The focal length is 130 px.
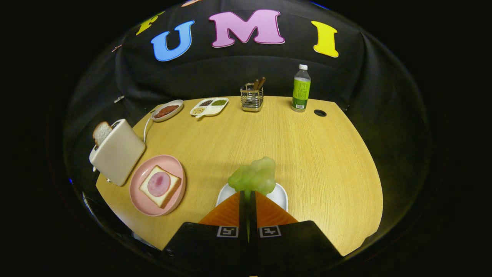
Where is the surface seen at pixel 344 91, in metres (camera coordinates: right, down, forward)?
(0.591, -0.375, 0.554)

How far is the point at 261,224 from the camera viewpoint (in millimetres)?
76

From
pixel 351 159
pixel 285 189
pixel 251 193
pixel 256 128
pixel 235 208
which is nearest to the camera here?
pixel 235 208

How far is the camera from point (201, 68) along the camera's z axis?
0.530 m

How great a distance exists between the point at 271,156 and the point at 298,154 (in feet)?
0.239

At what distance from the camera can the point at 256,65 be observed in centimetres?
51.5

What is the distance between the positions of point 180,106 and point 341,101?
957 mm

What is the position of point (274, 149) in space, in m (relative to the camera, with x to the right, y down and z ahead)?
(0.067, 0.019, 0.333)

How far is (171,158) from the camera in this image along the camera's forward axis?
29.9 cm

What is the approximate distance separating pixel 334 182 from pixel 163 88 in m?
1.008

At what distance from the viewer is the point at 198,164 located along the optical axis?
0.312m

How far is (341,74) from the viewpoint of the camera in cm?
47.4

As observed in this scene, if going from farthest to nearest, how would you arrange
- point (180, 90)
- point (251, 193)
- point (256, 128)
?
1. point (180, 90)
2. point (256, 128)
3. point (251, 193)

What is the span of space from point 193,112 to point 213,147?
26.6 cm

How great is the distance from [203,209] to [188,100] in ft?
2.335

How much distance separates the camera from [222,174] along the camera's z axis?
28.6 cm

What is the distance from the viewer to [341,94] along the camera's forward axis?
0.581 m

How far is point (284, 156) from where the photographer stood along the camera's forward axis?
0.315 metres

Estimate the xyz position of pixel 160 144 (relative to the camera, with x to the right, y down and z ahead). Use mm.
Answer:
(-329, 3, 385)

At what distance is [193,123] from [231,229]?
18.90 inches

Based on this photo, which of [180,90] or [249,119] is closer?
[249,119]

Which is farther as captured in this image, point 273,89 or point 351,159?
point 273,89
